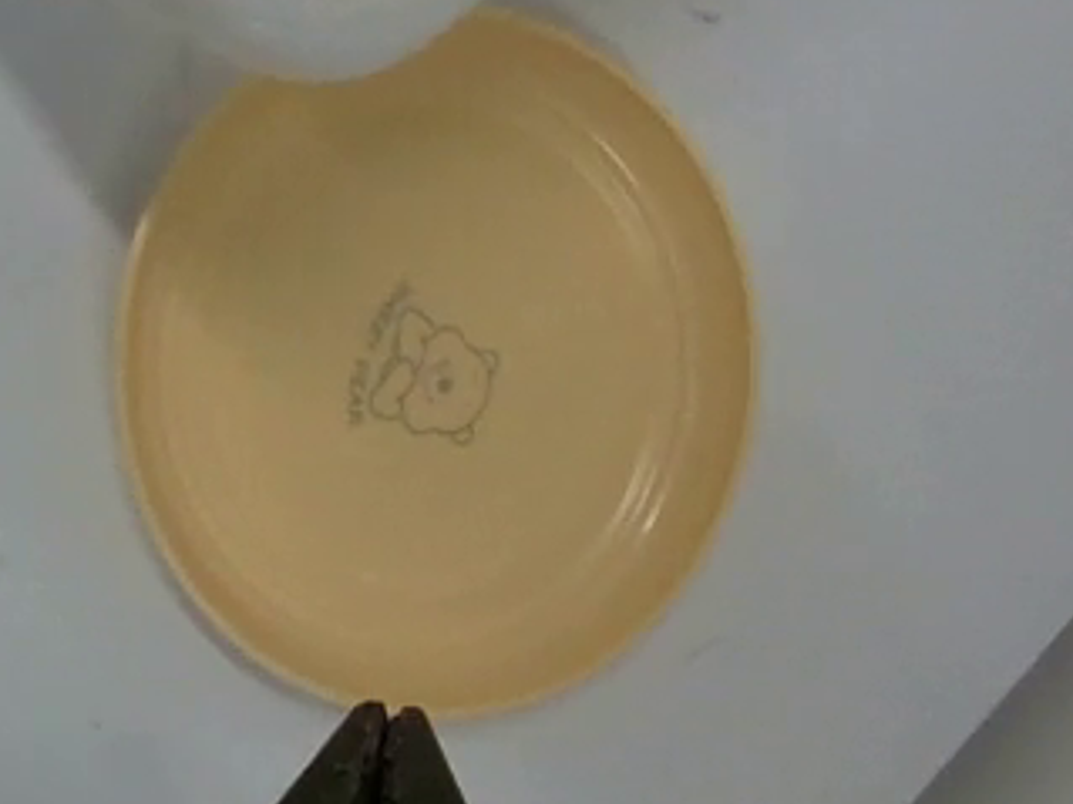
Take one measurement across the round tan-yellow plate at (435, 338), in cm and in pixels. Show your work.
Physical size ≈ 19.6 cm
Opposite edges: (132, 470), (744, 285)
Size in the image = √((744 - 132)² + (470 - 285)²) = 639 px
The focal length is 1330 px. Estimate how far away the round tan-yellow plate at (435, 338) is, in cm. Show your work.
Distance from the camera = focal length × physical size / size in the image = 1330 × 19.6 / 639 = 40.8 cm
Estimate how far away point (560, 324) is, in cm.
40.7
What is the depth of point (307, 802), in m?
0.112
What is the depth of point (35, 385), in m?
0.350
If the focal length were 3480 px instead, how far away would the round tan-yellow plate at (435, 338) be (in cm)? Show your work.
Distance from the camera = focal length × physical size / size in the image = 3480 × 19.6 / 639 = 106.7 cm
